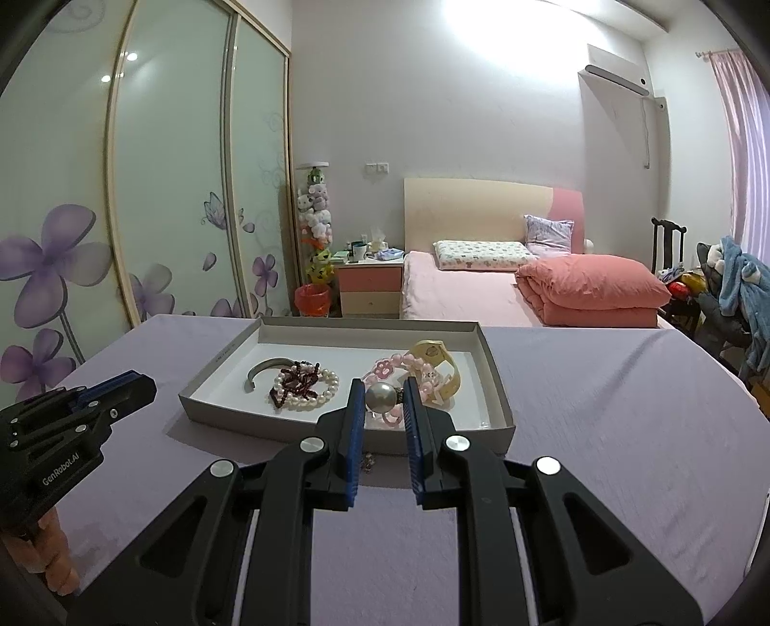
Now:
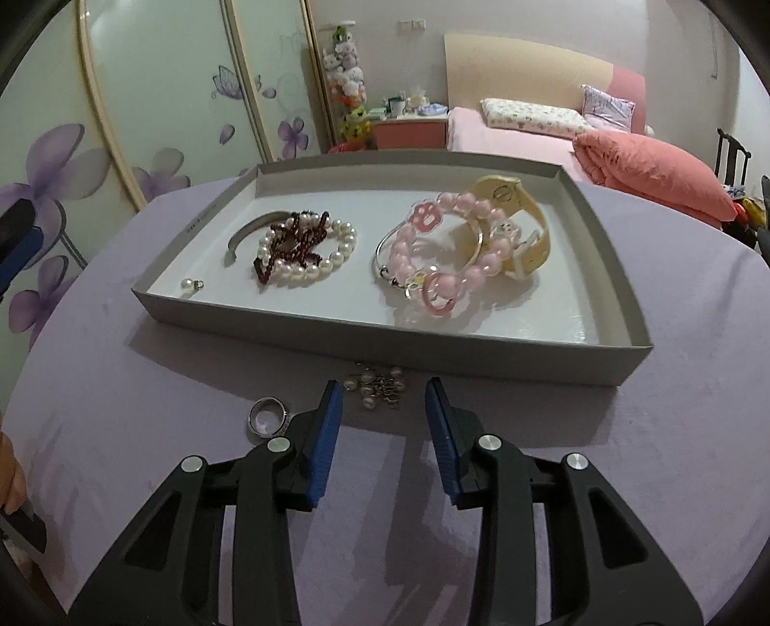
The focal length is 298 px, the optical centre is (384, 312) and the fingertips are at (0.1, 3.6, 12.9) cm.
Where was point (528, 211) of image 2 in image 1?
[448, 360]
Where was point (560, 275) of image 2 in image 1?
[469, 393]
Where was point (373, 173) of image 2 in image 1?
[345, 334]
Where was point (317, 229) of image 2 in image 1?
[312, 374]
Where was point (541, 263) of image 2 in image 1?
[454, 392]
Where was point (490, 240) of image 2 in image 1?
[421, 382]
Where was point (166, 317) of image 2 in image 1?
[201, 417]
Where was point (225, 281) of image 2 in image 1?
[249, 401]
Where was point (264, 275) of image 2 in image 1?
[279, 402]
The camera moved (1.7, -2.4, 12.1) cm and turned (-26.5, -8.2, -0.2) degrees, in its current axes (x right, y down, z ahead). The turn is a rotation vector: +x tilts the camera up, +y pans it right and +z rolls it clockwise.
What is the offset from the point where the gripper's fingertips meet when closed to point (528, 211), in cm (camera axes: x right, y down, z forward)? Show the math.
Same point in image 1: (448, 360)
Lens distortion: too large to triangulate
Depth by eye ≈ 17.6 cm
Right of the camera ≈ 9.7 cm
Down from the camera ≈ -6.9 cm
From the fingertips = (right, down, depth) - fingertips = (9.7, -6.9, 17.6) - (0.1, 3.6, 12.9) = (9.6, -10.5, 4.7) cm
Would closing now pinch that exact spot? no
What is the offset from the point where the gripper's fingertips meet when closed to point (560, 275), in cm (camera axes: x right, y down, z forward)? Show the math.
Same point in image 1: (469, 393)
Lens distortion: too large to triangulate
Depth by eye ≈ 17.2 cm
Right of the camera ≈ 11.7 cm
Down from the camera ≈ -2.5 cm
From the fingertips = (right, down, depth) - fingertips = (11.7, -2.5, 17.2) - (0.1, 3.6, 12.9) = (11.6, -6.1, 4.3) cm
Would closing now pinch that exact spot? no
